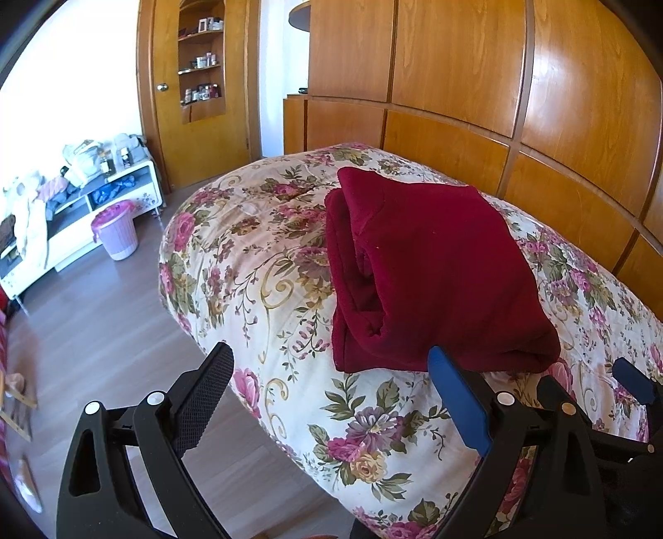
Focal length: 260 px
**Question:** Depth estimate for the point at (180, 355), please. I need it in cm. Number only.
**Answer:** 75.0

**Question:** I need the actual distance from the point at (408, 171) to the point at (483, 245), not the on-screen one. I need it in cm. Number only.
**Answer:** 36.2

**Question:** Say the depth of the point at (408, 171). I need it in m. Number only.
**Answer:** 0.496

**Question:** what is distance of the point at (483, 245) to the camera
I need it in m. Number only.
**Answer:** 0.193

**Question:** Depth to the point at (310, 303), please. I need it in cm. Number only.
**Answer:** 23.0

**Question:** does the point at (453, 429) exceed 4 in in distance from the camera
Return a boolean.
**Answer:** True

